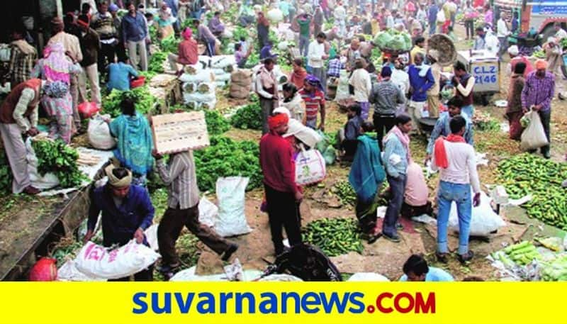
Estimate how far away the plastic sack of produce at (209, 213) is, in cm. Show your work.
Opposite edges: (206, 196), (206, 225)
Actual span ≈ 33.0 cm
Span in pixels = 225 − 196 = 29 px
Focal length ≈ 660 px
Depth = focal length × actual span / span in pixels = 660 × 33.0 / 29 = 751.0 cm
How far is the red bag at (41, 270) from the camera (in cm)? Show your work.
Opposite edges: (29, 271), (57, 271)
Actual span ≈ 23.8 cm
Span in pixels = 57 − 29 = 28 px
Depth = focal length × actual span / span in pixels = 660 × 23.8 / 28 = 561.0 cm
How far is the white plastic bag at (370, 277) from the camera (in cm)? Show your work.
Opposite edges: (346, 280), (390, 280)
Actual span ≈ 36.5 cm
Span in pixels = 390 − 346 = 44 px
Depth = focal length × actual span / span in pixels = 660 × 36.5 / 44 = 547.5 cm
